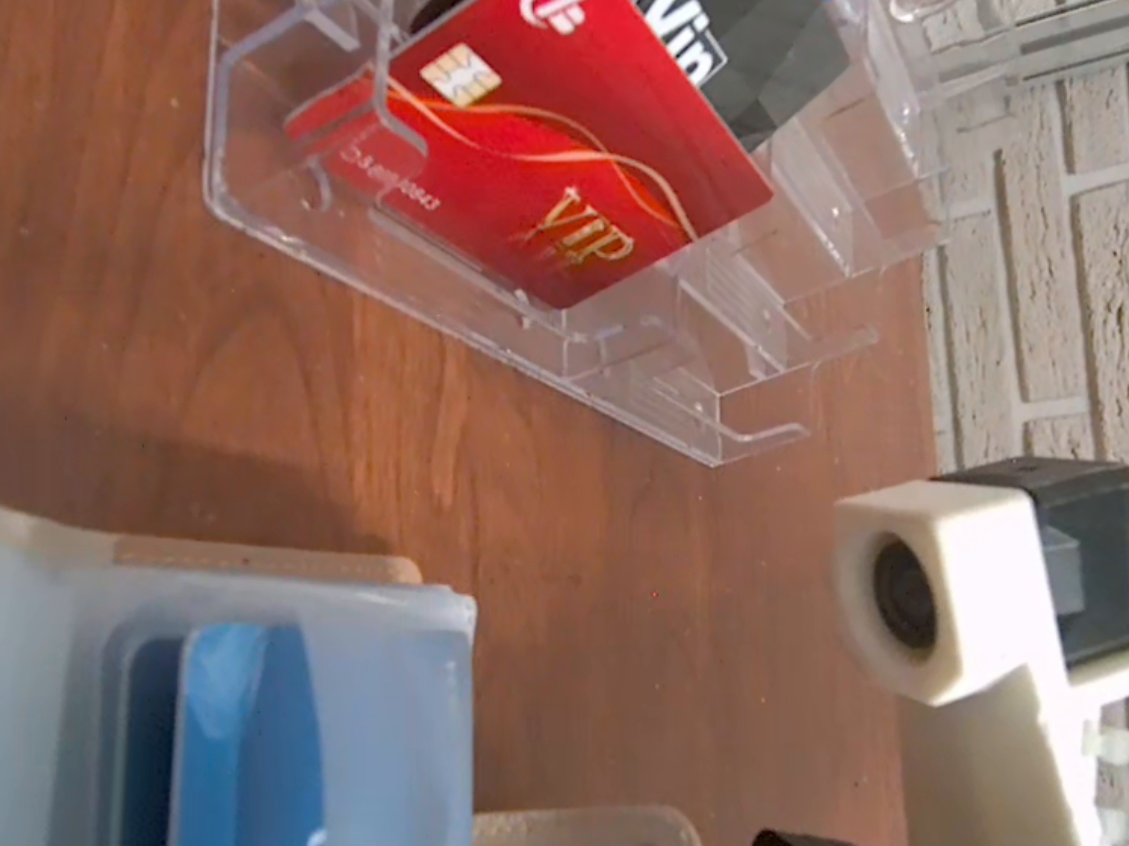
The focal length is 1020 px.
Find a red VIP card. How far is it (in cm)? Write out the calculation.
Pixel: (554, 152)
Edge pixels: (422, 227), (675, 61)
Size in pixels = √((675 − 422)² + (227 − 61)²) = 303 px
Real size ≈ 5.4 cm
Distance = focal length × real size / size in pixels = 1020 × 5.4 / 303 = 18.2 cm
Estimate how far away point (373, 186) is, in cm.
17.6
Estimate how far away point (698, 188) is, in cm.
19.7
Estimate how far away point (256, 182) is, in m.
0.155
